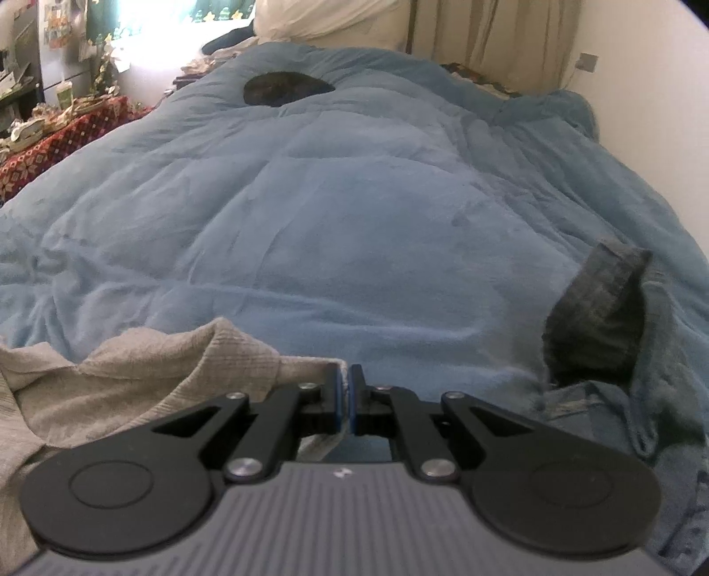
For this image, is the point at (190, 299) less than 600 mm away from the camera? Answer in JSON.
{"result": true}
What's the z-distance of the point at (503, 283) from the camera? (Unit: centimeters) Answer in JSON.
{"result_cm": 28.3}
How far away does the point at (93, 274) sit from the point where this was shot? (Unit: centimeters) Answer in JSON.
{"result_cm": 29.4}
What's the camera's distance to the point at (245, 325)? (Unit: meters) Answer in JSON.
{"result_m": 0.235}
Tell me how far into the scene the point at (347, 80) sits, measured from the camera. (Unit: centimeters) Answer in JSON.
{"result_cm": 100.8}
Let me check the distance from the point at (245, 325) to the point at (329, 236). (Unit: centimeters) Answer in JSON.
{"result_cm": 12.2}
